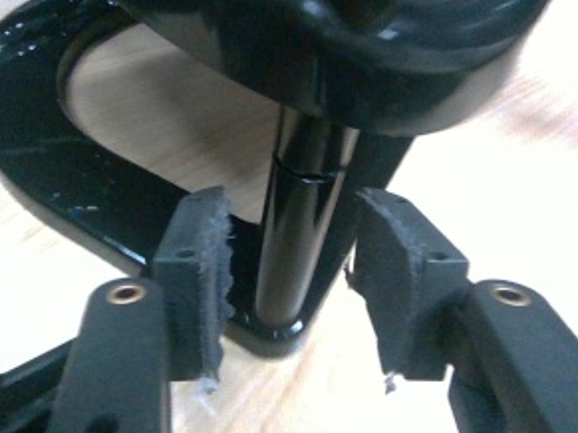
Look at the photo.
> Estimate the true distance between the spot at column 147, row 104 and the glossy stand post at pixel column 304, row 219.
approximately 0.170m
> the depth at the glossy stand post at pixel column 304, row 219?
approximately 0.088m
> For this image, determine the depth of the spot at column 147, row 104.
approximately 0.225m
